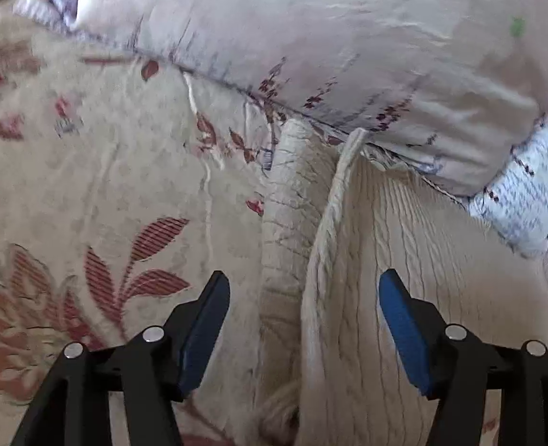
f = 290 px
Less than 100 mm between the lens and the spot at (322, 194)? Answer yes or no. No
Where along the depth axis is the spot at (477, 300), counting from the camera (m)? 0.233
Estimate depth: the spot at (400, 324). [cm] 8.8
